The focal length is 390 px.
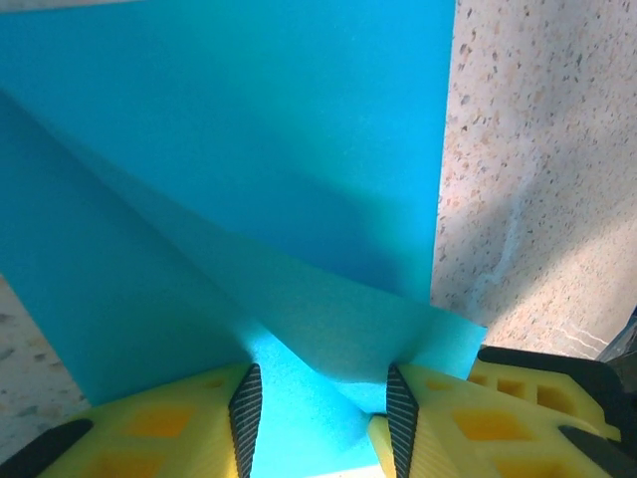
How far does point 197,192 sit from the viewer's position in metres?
0.067

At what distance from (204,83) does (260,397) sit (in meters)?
0.073

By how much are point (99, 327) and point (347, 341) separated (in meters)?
0.059

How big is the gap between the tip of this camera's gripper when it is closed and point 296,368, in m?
0.010

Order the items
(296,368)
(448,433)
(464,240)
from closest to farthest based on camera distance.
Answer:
(448,433), (296,368), (464,240)

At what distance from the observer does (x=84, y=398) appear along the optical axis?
69 mm

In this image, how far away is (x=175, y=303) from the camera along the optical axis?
72mm

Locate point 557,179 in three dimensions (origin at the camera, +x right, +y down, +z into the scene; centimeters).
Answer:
(10.4, -2.6, 16.7)

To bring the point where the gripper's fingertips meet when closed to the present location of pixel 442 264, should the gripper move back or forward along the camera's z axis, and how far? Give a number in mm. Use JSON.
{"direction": "forward", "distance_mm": 37}

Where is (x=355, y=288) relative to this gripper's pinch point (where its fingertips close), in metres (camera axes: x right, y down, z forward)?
(0.008, -0.022, 0.005)

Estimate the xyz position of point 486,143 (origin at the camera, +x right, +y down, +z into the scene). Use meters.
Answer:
(0.052, -0.029, 0.120)

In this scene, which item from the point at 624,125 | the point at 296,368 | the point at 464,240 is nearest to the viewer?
the point at 296,368

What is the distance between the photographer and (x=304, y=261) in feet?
0.285

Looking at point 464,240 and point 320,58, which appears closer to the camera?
point 320,58

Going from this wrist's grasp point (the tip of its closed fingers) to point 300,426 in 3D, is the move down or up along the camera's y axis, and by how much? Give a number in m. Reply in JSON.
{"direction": "down", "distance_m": 0.020}

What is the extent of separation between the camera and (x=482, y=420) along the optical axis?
2.67 inches

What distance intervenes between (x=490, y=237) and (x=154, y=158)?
12.6 cm

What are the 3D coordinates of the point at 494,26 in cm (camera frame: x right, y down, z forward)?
(4.6, -5.6, 10.1)

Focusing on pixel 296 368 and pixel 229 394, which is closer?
pixel 229 394

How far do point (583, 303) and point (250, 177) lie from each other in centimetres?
30.7

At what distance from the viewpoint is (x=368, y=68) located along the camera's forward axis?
0.080 meters

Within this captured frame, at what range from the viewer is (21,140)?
0.050 m

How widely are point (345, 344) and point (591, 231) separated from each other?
0.670 ft

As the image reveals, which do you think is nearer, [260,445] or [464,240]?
[260,445]

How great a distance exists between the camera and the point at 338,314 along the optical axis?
9.7 centimetres

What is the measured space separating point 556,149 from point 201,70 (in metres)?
0.149

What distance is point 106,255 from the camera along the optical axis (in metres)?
0.061
